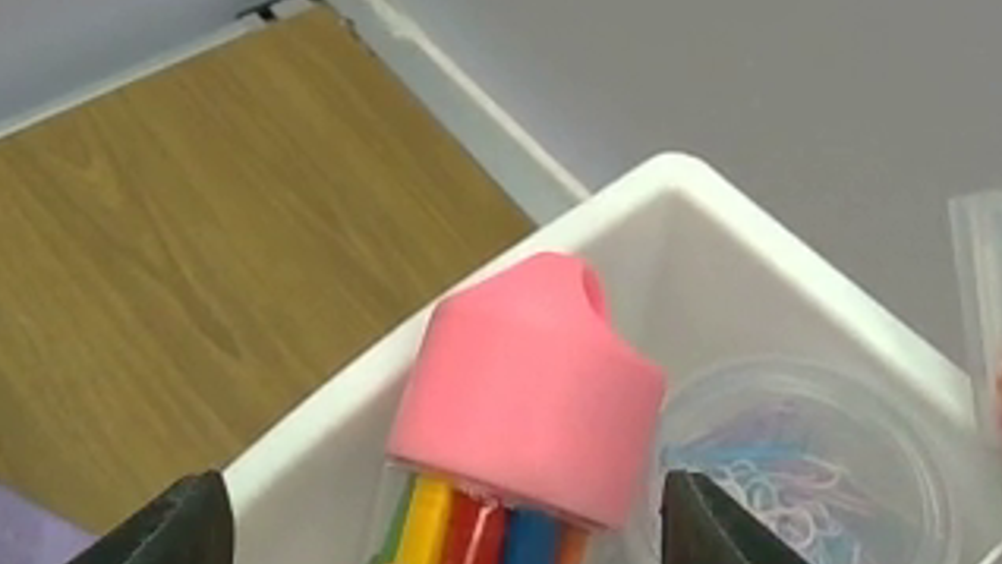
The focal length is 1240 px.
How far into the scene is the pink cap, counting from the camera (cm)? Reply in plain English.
Close to 19.3 cm.
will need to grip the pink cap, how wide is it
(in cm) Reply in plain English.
Approximately 3.9 cm.
